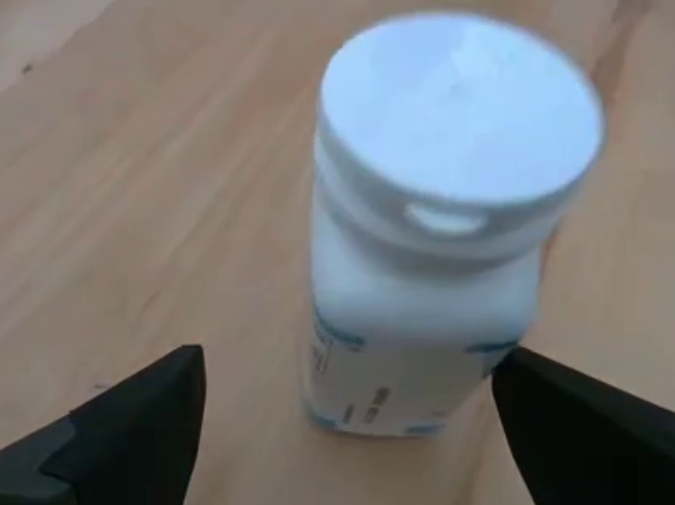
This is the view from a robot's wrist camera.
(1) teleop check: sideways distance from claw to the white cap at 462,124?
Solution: The lateral offset of the white cap at 462,124 from the gripper fingertips is 11 mm right.
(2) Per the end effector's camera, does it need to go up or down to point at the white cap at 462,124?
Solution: Pointing the TCP at the white cap at 462,124 means moving it in the image up.
